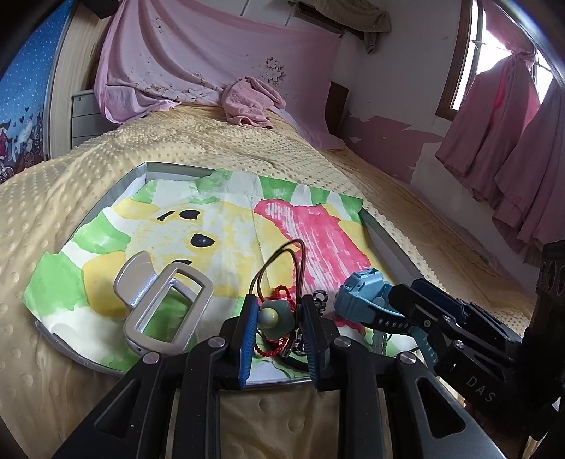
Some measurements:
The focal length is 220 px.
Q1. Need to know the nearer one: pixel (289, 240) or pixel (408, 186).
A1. Pixel (289, 240)

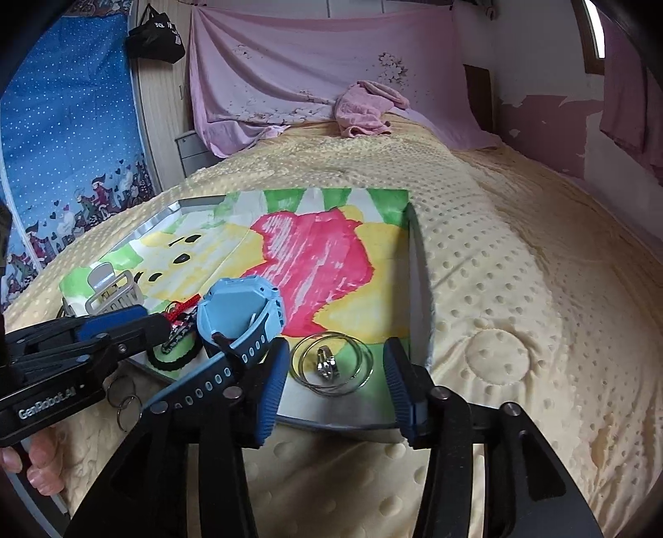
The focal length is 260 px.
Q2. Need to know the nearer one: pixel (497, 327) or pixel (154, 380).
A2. Pixel (154, 380)

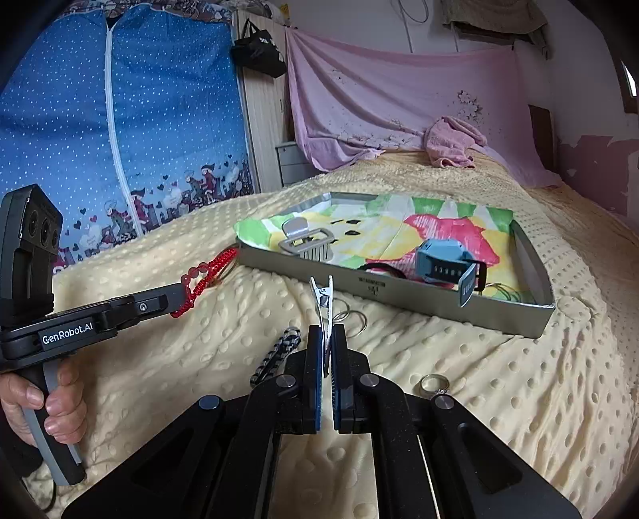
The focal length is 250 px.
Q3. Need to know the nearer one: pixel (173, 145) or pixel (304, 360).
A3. Pixel (304, 360)

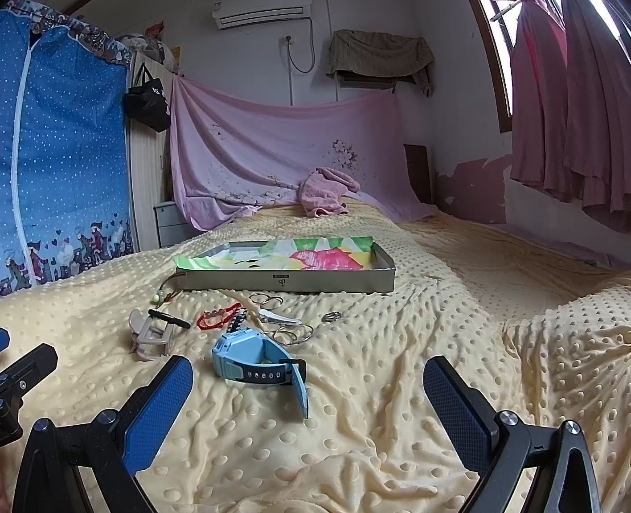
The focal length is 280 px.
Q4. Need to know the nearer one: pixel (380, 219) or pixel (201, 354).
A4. Pixel (201, 354)

